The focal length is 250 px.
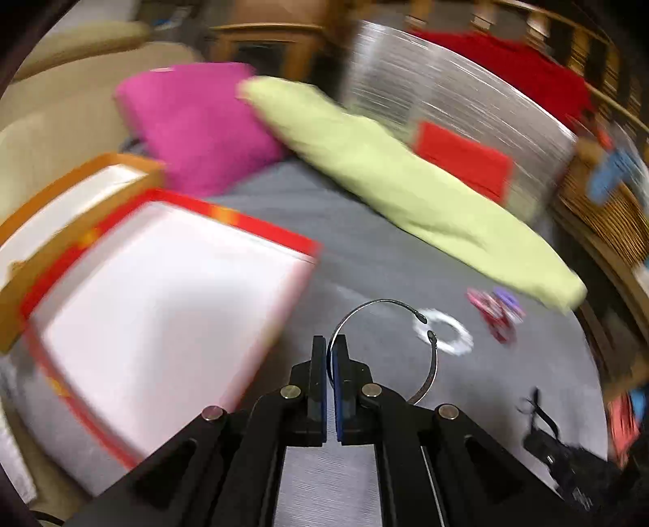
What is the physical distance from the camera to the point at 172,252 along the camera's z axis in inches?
9.53

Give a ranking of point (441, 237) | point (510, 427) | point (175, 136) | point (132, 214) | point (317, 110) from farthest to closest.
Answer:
1. point (441, 237)
2. point (317, 110)
3. point (175, 136)
4. point (132, 214)
5. point (510, 427)

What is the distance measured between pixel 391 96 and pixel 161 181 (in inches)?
34.60

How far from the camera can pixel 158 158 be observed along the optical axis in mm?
308

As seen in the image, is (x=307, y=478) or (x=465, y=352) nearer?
(x=307, y=478)

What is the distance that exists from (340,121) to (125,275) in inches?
15.78

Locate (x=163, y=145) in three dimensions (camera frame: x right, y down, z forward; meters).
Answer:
(-0.263, -0.217, 0.302)

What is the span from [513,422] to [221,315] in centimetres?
33.5

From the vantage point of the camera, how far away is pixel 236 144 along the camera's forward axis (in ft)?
1.209

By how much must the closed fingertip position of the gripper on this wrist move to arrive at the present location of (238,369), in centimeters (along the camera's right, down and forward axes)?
(-6.6, 3.6, 4.5)

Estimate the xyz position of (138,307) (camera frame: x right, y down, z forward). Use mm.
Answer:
(-173, 27, 184)

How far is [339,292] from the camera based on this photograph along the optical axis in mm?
272

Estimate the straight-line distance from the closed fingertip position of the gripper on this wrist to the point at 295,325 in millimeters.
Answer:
98

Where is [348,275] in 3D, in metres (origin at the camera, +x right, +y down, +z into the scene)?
(0.029, -0.003, 0.297)

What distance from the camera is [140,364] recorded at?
0.150 m

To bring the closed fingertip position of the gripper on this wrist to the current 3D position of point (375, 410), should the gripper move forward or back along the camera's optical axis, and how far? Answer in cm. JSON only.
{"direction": "back", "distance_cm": 6.0}

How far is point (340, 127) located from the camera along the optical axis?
372 mm

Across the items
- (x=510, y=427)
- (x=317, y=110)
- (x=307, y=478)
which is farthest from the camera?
(x=317, y=110)

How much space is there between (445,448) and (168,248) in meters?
0.299

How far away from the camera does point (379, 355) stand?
0.225 metres

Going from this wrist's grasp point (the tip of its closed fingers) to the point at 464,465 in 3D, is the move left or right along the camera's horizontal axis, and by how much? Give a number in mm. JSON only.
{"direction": "right", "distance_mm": 35}

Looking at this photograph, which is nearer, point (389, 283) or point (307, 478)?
point (307, 478)

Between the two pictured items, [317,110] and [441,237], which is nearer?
[317,110]

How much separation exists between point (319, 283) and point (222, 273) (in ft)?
0.344

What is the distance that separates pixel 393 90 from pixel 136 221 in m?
0.952

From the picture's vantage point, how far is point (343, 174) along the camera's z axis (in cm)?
40.1

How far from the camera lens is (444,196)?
0.401 metres
